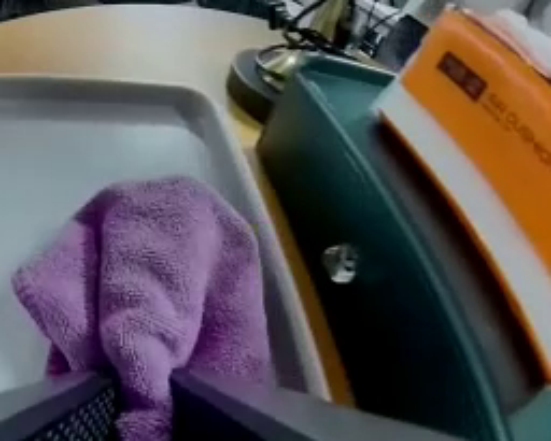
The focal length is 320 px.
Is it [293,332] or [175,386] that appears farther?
[293,332]

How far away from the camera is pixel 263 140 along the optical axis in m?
0.236

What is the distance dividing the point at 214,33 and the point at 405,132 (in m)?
0.316

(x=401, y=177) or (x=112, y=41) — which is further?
(x=112, y=41)

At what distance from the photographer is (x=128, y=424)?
8.5cm

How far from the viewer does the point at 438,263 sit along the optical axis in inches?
5.43

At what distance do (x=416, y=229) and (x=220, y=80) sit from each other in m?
0.239

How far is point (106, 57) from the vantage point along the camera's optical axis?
26.0 centimetres

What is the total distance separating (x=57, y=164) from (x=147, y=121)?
0.071 m

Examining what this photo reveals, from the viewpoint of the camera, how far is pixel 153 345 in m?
0.096

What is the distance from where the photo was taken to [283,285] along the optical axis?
0.147 m

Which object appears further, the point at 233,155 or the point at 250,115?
the point at 250,115

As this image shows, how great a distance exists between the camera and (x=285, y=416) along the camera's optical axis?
0.248 ft

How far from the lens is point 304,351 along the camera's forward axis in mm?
132

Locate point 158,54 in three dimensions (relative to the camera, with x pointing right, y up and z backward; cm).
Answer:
(-11.0, 17.3, -29.7)

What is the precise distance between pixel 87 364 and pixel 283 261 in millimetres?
95

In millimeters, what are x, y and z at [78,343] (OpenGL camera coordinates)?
(-65, -44, -93)
